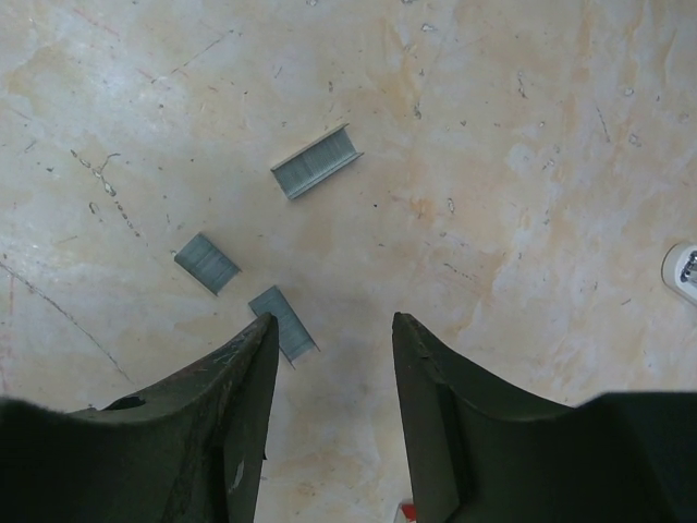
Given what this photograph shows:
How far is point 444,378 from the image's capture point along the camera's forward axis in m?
0.089

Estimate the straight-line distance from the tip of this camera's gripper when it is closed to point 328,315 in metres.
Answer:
0.028

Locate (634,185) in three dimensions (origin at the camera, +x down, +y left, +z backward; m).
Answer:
(-0.043, -0.154, -0.228)

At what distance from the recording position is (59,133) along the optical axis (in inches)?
5.09

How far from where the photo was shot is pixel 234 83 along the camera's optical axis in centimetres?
14.5

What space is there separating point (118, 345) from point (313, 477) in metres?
0.103

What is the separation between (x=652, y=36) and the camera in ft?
0.687

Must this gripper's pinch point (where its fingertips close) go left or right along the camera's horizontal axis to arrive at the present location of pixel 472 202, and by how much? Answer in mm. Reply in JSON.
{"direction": "right", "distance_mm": 59}

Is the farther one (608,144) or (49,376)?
(608,144)

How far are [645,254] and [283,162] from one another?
217mm

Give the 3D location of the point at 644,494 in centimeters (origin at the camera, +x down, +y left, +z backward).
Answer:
(1.8, -2.3, -3.3)

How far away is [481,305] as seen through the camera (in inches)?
8.13

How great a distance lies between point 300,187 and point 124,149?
0.060 metres

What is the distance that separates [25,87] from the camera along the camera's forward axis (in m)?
0.124

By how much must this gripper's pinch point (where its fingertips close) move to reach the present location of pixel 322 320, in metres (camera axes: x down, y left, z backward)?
(0.003, 0.007, -0.027)

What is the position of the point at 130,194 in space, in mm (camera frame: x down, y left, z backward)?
(-23, 72, -140)

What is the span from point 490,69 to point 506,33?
0.054 ft

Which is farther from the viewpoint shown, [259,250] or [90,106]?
[259,250]

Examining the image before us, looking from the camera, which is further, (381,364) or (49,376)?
(381,364)

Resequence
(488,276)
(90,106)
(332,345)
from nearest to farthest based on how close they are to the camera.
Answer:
(90,106) → (332,345) → (488,276)

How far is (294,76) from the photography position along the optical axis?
0.151 metres

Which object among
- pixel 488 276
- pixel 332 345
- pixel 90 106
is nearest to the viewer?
pixel 90 106

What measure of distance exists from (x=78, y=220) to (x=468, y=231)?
0.153 m

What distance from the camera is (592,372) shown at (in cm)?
24.9

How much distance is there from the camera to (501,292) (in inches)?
8.22

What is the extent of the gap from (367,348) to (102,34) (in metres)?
0.147

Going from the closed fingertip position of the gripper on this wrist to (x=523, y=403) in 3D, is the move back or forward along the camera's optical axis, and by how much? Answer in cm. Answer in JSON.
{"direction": "back", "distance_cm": 7.6}
